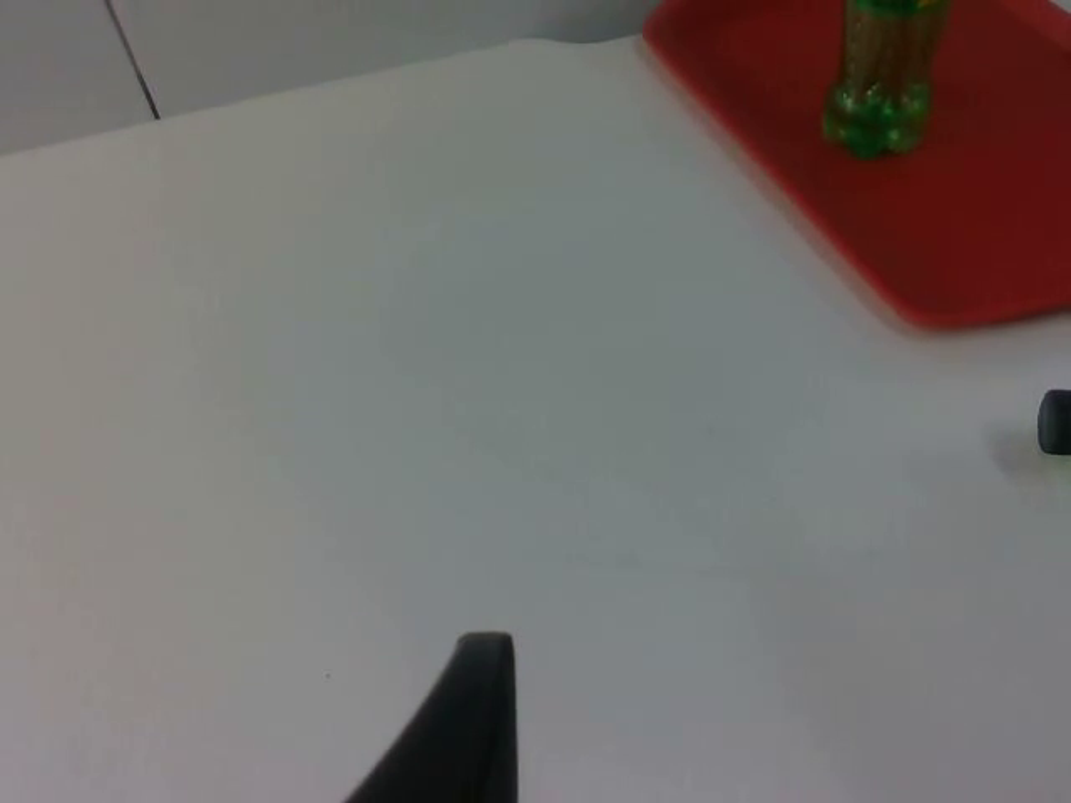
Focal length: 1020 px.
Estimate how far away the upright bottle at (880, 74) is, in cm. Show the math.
True size ≈ 5.2 cm
Opposite edges: (840, 67), (930, 84)
Size in the image = √((930 − 840)² + (84 − 67)²) = 92 px
Distance from the camera = focal length × true size ÷ size in the image = 1020 × 5.2 ÷ 92 = 57.7 cm
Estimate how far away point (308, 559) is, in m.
0.47
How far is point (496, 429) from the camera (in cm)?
51.6
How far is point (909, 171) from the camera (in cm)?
61.5
